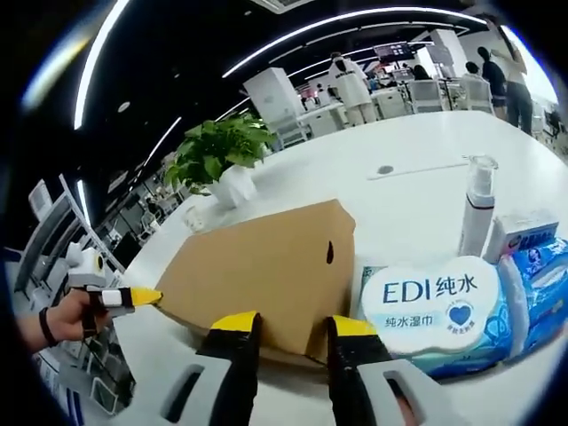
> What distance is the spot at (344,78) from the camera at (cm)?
177 cm
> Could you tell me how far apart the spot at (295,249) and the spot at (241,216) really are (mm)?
419 mm
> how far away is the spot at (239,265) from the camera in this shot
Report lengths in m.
0.17 m
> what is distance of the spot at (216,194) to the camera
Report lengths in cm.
59 cm
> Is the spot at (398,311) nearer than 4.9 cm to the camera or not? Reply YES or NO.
NO
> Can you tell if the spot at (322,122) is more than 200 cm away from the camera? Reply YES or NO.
YES
